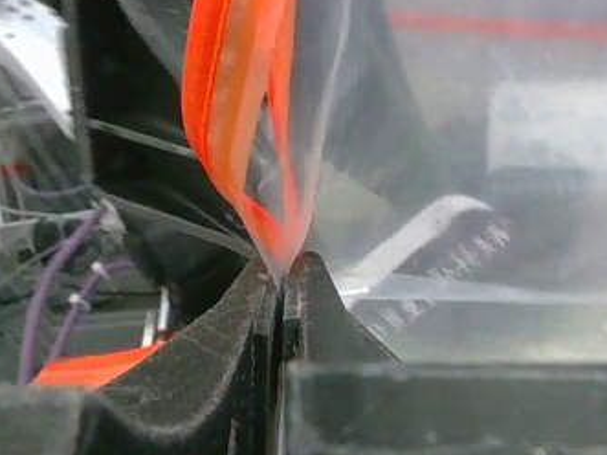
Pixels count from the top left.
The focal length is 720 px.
Q1. Taking depth into account, what's the distance between the point at column 252, row 393 and the point at column 55, row 186 in cm? Answer in a sentence.
A1. That's roughly 108.1 centimeters.

Q2. please estimate depth for the point at column 246, row 356
Measure in cm. Answer in a sentence.
A2. I'd estimate 9.0 centimeters.

Q3. How far does the camera sit from the point at column 55, row 186 in cm? Answer in a sentence.
A3. The camera is 109.1 centimeters from the point at column 55, row 186.

Q4. How far is the point at column 305, row 321 from me, looking through this camera in cm? Answer in a sentence.
A4. The depth is 10.1 centimeters.

Q5. Depth estimate for the point at column 252, row 393, please. Measure in cm. Tell me briefly.
A5. Roughly 7.7 centimeters from the viewpoint.

Q6. Compute the depth of the point at column 209, row 366 in camera coordinates. Measure in cm. Tell me briefly.
A6. Approximately 8.6 centimeters.

Q7. Is distance camera to the point at column 134, row 178 smaller than 14 centimeters? Yes or no?
A7. No

Q8. From where this photo was taken, how far away is the point at column 294, row 355 in cm? Tell me briefly.
A8. Roughly 9.2 centimeters from the viewpoint.

